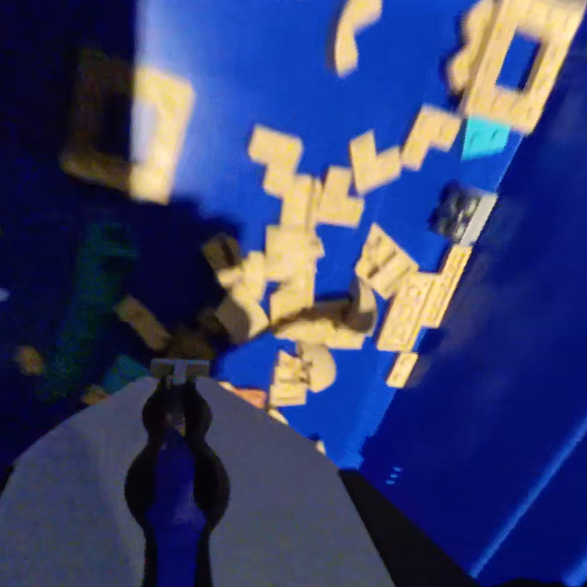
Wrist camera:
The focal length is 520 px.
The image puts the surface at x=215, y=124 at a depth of 7 inches.
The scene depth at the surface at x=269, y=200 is 8 inches.
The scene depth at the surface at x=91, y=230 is 6 inches.
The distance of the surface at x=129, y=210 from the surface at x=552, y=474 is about 6 inches.
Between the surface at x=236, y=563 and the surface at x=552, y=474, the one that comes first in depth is the surface at x=236, y=563.
